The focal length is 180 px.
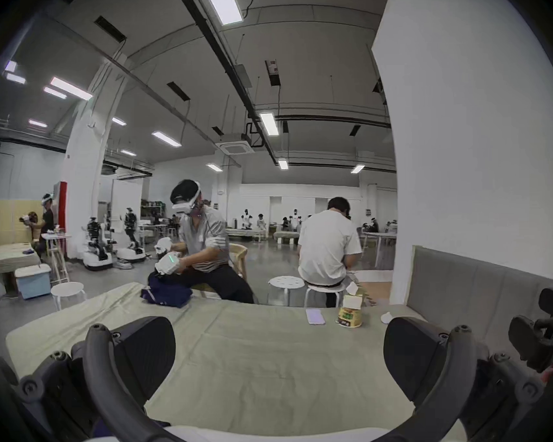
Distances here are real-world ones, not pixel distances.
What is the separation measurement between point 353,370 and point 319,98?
7110mm

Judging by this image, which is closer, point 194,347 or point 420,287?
point 194,347

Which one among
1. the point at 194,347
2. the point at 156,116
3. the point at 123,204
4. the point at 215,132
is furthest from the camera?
the point at 215,132

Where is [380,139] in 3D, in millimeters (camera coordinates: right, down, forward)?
(5103, -4119, 7711)

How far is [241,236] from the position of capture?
8424 mm

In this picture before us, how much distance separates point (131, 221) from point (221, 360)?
4113 mm

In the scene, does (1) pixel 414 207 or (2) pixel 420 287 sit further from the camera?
(1) pixel 414 207

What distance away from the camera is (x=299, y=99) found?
5.685 m

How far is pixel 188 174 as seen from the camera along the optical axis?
947.3cm

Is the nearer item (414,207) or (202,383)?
(202,383)

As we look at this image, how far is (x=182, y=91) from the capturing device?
4858 millimetres

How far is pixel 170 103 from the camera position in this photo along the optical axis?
5.419 m

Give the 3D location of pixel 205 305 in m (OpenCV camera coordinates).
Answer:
(-0.410, 0.476, 0.932)

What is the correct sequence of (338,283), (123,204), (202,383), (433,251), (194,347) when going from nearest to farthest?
(202,383) → (194,347) → (433,251) → (338,283) → (123,204)

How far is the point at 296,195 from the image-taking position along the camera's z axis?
8.931 meters

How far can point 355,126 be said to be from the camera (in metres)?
7.111

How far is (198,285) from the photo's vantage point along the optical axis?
1317mm

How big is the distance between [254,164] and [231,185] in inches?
63.95

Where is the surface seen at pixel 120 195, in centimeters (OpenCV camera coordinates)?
(-408.1, -72.3, 370.1)

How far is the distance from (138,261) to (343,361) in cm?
430.4

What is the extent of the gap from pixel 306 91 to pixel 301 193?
4773 millimetres

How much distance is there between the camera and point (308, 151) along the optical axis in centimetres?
948.3

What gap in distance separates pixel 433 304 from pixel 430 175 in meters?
0.783
